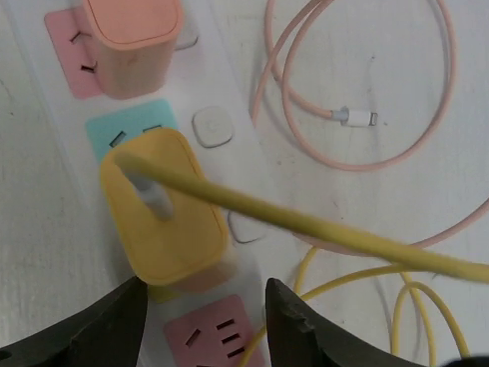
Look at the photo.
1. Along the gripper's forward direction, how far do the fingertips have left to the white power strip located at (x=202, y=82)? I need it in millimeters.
It's 98 mm.
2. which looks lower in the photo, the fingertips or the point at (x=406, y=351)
In the photo, the point at (x=406, y=351) appears lower than the fingertips.
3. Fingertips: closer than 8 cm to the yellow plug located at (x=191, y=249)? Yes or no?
yes
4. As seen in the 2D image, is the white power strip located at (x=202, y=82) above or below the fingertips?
The white power strip located at (x=202, y=82) appears above the fingertips in the 2D image.
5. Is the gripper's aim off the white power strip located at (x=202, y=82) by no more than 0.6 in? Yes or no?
no
